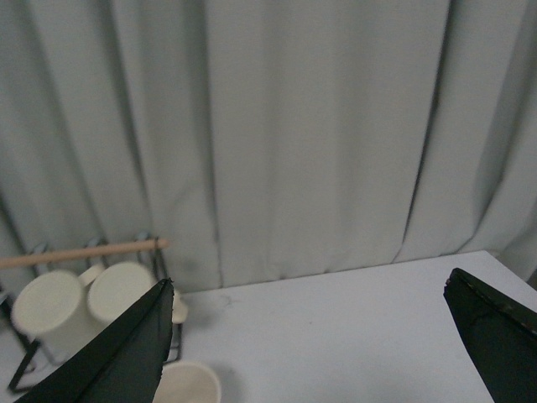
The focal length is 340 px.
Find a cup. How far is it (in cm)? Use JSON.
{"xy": [49, 312], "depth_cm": 37.2}
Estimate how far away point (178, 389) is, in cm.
40.4
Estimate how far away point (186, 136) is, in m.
0.445
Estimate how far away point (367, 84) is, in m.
0.443
